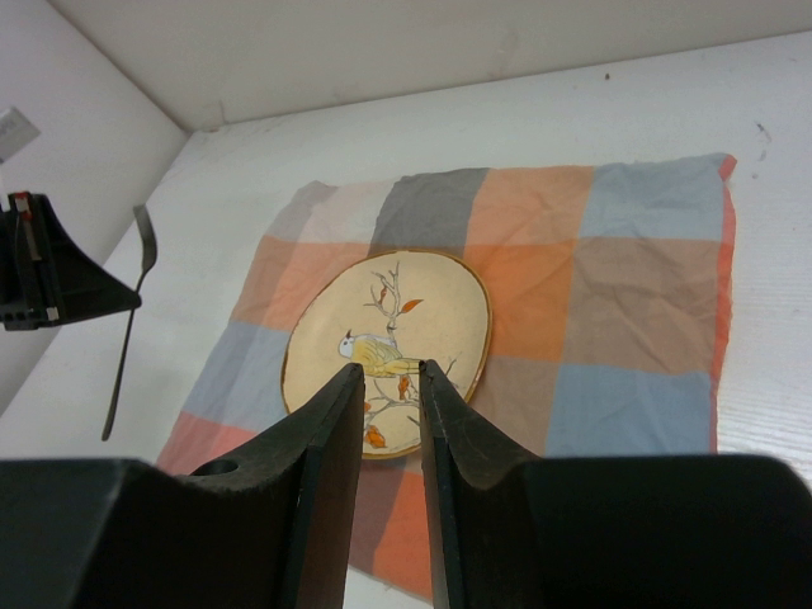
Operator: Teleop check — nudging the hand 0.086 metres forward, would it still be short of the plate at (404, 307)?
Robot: yep
